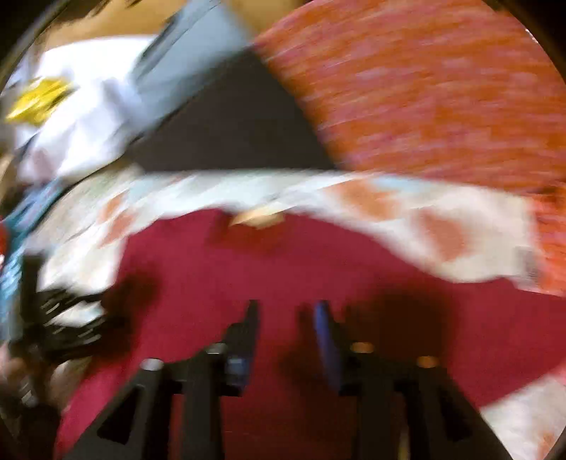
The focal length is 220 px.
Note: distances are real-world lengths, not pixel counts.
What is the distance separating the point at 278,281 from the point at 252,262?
0.041 meters

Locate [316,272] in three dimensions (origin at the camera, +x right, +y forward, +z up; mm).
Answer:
(33, 218, -22)

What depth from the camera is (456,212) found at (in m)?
0.241

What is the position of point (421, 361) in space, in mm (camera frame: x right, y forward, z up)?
(54, 65, -43)

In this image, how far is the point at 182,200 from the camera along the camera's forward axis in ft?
1.197

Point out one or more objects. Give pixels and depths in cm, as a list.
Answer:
- red garment (283,261): 23.4 cm

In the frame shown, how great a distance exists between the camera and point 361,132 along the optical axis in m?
0.300

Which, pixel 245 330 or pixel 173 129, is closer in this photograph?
pixel 245 330

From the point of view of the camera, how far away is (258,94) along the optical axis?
298 millimetres

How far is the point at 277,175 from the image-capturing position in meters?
0.375

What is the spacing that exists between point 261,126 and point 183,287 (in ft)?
0.975

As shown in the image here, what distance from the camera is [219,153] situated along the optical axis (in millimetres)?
408

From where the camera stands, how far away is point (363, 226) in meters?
0.253

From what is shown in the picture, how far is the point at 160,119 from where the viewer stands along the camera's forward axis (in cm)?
40.5

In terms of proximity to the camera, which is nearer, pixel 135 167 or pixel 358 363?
pixel 358 363

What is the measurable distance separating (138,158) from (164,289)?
1.650 feet

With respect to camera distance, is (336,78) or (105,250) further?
(105,250)

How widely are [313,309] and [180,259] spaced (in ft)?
0.600
